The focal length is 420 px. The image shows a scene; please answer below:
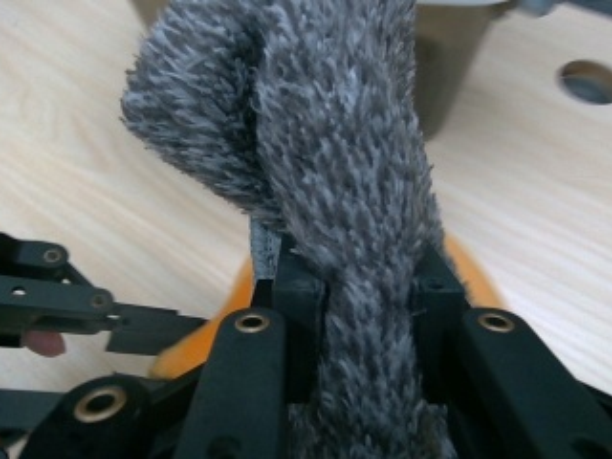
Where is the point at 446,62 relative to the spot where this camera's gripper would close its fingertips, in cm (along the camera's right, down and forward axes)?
(6.5, -10.0, 11.1)

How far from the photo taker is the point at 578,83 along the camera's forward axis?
0.325 m

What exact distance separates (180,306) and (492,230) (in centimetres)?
19.9

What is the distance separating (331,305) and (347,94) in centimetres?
3.7

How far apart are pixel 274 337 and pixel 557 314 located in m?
0.225

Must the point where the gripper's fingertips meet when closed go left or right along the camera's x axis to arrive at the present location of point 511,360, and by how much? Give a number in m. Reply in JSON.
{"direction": "right", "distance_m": 0.019}

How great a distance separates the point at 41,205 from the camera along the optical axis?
0.290 m

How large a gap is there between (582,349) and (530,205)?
93mm

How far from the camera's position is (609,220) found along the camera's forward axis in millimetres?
258

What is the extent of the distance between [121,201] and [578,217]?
304 mm

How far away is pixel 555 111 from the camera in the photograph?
0.303 m

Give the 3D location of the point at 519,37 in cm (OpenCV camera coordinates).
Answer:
(17.8, -16.1, 34.2)

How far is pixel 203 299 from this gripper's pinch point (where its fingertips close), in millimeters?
160

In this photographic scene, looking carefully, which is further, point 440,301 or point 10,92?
point 10,92

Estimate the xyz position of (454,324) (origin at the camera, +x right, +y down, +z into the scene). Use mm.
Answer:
(26, 17, 73)

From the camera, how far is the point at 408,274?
0.074m

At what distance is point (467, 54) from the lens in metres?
0.222

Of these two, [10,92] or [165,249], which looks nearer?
[165,249]

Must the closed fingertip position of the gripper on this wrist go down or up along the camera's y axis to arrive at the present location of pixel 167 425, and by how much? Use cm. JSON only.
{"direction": "down", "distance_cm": 2.2}

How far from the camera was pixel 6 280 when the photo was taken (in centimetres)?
13.3

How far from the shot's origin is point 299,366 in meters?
0.076

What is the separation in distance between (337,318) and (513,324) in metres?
0.030

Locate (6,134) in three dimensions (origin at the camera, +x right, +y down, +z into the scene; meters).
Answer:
(-0.232, -0.074, 0.324)

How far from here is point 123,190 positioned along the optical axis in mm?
293

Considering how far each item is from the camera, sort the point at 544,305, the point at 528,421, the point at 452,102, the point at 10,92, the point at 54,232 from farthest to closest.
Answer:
the point at 10,92, the point at 54,232, the point at 452,102, the point at 544,305, the point at 528,421

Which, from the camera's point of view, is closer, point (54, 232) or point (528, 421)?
point (528, 421)

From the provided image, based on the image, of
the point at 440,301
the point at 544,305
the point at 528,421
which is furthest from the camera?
the point at 544,305
